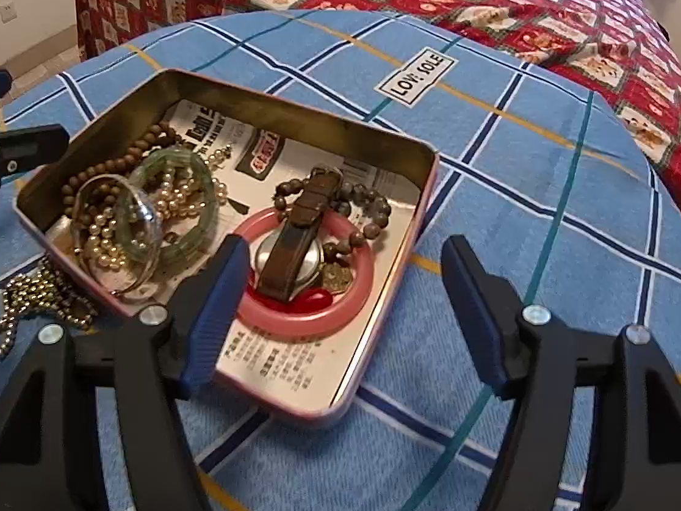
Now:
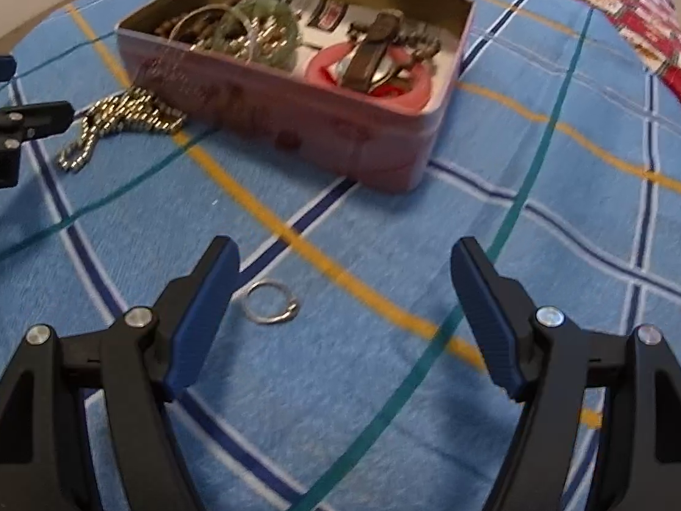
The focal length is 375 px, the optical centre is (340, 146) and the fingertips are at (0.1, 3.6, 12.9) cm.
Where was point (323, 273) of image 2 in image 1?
out of view
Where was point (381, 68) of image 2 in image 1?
[309, 260]
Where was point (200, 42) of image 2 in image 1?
[103, 217]
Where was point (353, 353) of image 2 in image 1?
out of view
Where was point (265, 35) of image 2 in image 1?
[180, 196]
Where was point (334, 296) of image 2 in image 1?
out of view
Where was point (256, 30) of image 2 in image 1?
[167, 194]
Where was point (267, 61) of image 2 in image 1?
[174, 250]
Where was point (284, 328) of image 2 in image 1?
out of view
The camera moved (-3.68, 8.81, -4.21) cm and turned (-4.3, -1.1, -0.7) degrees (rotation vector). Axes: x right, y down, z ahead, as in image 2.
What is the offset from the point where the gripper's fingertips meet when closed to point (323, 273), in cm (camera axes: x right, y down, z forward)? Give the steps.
Same point in image 1: out of view, so can't triangulate
Depth ≈ 14.3 cm
Right of the camera ≈ -0.7 cm
Down from the camera ≈ 5.1 cm
Offset = (right, down, depth) - fingertips = (-0.7, 5.1, 14.3) - (0.1, 3.6, 12.9) = (-0.8, 1.5, 1.4) cm
Would the fingertips close on that exact spot? maybe
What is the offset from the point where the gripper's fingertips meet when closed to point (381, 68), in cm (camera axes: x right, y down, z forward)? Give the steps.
Same point in image 1: (309, 260)
Lens distortion: small
Without the rotation = (309, 260) rotated by (4.3, 1.1, 0.7) degrees = (316, 229)
Disparity in y = 229 - 68 = 161 px
Pixels from centre = 229 - 146 = 83 px
Depth = (focal length × move down - pixels from centre × move ahead) / disparity = (375 × 8.81 - 83 × (-4.21)) / 161 = (3303.75 - (-349.43)) / 161 = 3653.18 / 161 = 22.7 cm
Right of the camera = (x - centre x) × depth / focal length = (381 - 340) × 22.7 / 375 = 2.5 cm
Down from the camera = (y - centre y) × depth / focal length = (68 - 146) × 22.7 / 375 = -4.7 cm
Offset = (right, down, depth) - fingertips = (2.5, -4.7, 22.7) - (0.1, 3.6, 12.9) = (2.4, -8.3, 9.8) cm
Would the fingertips close on that exact spot? no
